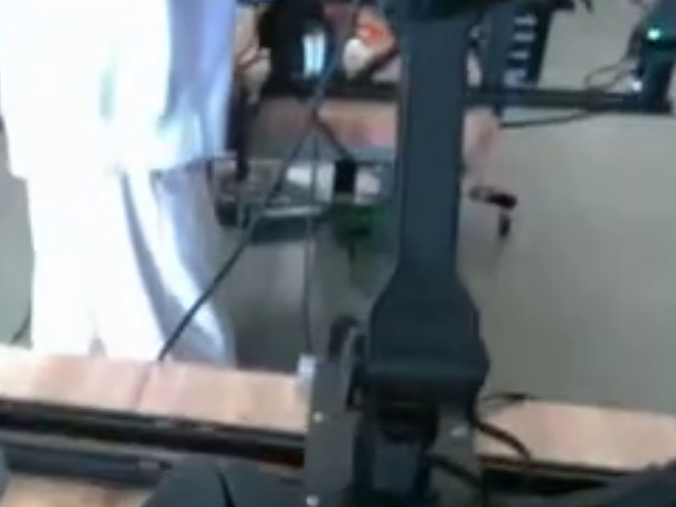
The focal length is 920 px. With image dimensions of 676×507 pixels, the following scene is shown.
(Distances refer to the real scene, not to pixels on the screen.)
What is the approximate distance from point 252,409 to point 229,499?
66.6cm

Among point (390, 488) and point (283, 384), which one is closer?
point (390, 488)

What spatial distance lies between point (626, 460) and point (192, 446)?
1.068ft

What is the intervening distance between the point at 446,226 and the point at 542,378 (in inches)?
75.63

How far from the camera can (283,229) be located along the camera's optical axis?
2810 millimetres

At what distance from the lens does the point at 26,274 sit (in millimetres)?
2842

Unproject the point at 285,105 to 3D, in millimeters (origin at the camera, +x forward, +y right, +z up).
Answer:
(1588, -95, 246)

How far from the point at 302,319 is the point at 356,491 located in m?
1.772

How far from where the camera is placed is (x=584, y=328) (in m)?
2.714

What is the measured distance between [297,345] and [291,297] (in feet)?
0.852

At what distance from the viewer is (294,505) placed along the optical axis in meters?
0.092

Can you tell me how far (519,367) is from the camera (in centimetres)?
249.3

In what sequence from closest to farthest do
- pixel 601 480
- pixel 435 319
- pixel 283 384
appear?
pixel 435 319 < pixel 601 480 < pixel 283 384

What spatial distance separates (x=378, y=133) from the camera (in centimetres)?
157.3

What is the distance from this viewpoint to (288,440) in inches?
27.58

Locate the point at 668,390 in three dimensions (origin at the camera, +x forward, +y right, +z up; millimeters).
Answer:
(2452, 794, -347)

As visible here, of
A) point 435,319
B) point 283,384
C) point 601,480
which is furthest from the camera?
point 283,384

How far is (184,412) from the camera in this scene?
0.728 metres

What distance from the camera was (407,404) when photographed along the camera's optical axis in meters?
0.624

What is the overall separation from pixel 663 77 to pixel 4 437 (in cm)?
134.9

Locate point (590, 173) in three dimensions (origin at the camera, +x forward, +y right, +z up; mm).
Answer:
(3877, 936, 293)
